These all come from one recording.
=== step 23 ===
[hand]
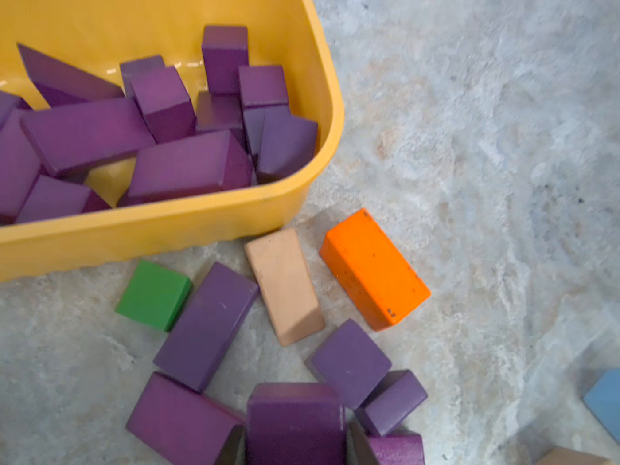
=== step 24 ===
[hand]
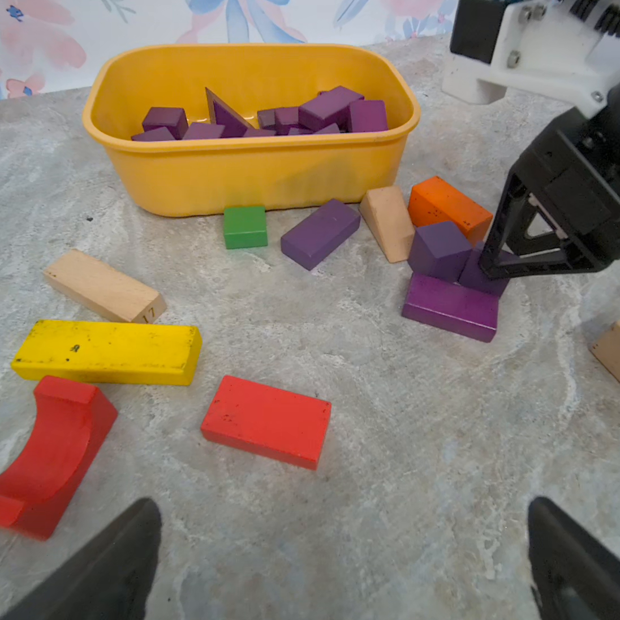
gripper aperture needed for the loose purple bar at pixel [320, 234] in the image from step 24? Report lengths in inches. ~1.3 inches.
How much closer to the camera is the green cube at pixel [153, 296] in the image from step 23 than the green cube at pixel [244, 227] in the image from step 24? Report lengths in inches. 5.0 inches.
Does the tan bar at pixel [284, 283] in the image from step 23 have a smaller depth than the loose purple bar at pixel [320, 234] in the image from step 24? Yes.
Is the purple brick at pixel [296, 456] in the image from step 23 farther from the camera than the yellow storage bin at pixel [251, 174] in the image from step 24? No.
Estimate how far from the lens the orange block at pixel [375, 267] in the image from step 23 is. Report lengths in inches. ~6.4 inches.
